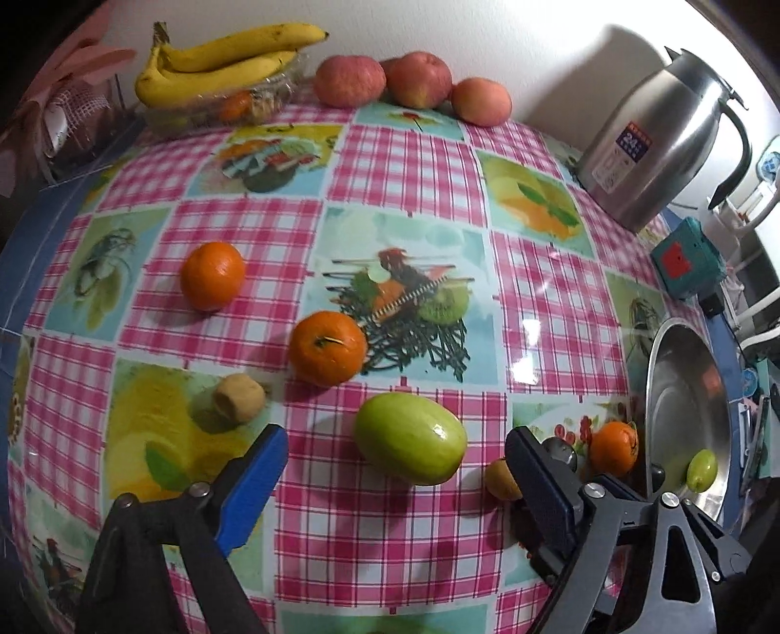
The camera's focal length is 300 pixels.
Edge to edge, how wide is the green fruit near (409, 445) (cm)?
The physical width of the green fruit near (409, 445) comes out to 5.0 cm.

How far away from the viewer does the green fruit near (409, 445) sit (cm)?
Measured from the camera, the green fruit near (409, 445) is 11.4 cm away.

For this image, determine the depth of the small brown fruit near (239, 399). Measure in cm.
The depth of the small brown fruit near (239, 399) is 12.1 cm.

